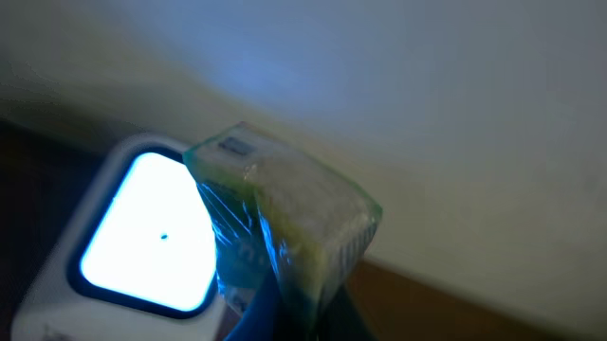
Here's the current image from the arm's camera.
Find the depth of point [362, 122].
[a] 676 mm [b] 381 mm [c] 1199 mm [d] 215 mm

d

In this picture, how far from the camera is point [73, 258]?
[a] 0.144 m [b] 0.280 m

a

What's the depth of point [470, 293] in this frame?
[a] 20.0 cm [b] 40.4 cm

b

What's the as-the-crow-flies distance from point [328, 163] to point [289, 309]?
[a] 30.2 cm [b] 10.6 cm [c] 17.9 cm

c

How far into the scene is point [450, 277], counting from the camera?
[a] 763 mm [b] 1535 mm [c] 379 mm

c

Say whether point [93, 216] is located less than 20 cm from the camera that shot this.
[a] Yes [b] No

a

